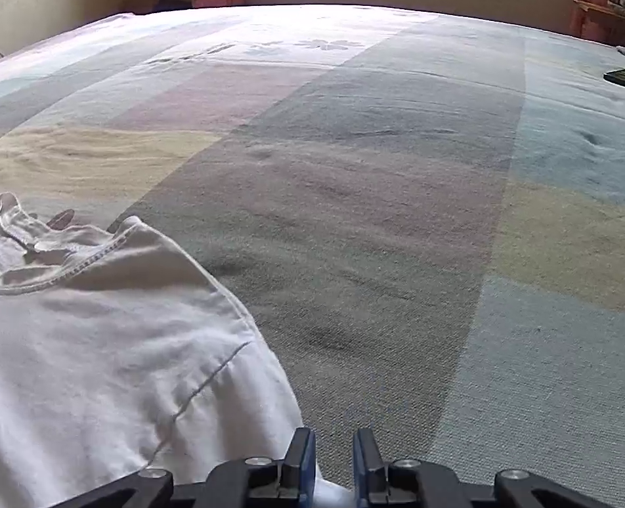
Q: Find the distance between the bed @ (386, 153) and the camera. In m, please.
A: 0.382 m
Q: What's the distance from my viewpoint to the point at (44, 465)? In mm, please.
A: 169 mm
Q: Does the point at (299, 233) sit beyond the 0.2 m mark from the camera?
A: yes
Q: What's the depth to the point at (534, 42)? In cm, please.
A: 90.0 cm
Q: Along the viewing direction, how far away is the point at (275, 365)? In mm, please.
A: 205 mm
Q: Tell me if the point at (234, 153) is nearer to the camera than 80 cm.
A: yes
